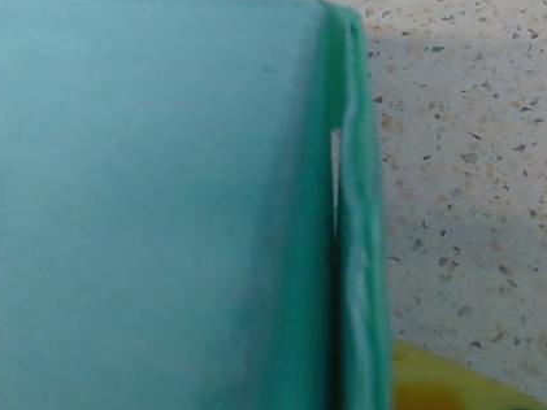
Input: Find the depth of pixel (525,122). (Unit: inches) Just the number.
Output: 5.5
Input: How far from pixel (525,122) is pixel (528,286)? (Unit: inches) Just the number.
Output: 1.9
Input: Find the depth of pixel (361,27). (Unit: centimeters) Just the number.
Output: 16.2
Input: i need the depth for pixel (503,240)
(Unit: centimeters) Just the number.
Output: 13.0
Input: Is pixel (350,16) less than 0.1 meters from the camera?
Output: No
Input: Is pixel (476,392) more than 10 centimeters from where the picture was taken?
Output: No
